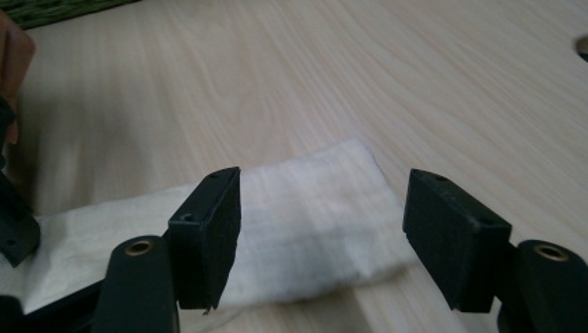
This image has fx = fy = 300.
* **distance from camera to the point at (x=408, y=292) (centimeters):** 14.5
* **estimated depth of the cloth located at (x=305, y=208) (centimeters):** 17.0
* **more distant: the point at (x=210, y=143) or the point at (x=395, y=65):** point at (x=395, y=65)
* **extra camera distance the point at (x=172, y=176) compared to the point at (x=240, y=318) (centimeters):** 4.5
